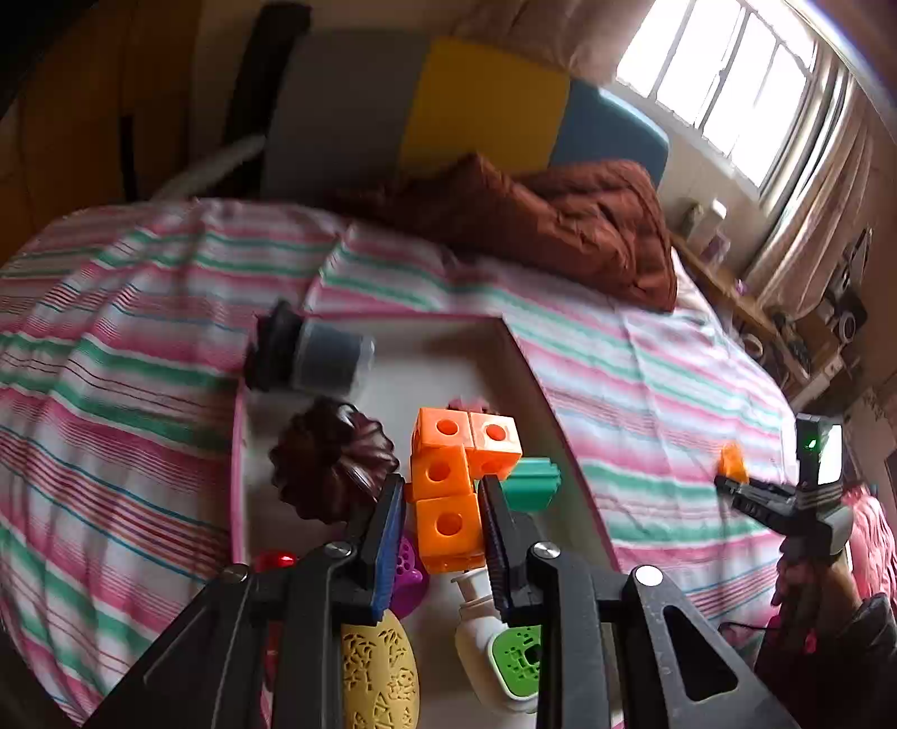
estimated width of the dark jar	4.4cm
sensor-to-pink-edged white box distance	26.1cm
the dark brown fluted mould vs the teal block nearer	the dark brown fluted mould
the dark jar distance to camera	18.1cm
